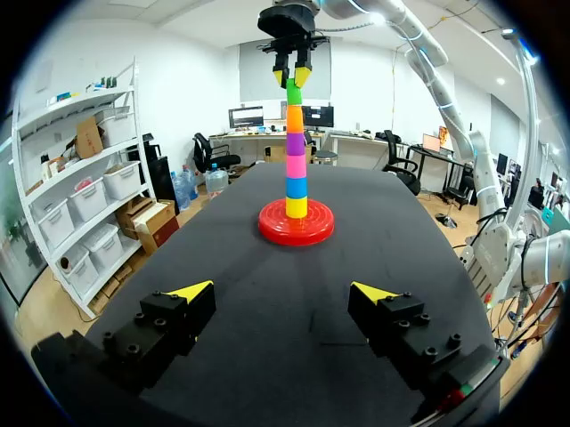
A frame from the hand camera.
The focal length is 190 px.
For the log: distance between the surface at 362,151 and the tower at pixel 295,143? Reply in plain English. The direct distance between the surface at 362,151 and the tower at pixel 295,143 works out to 2.79 m.
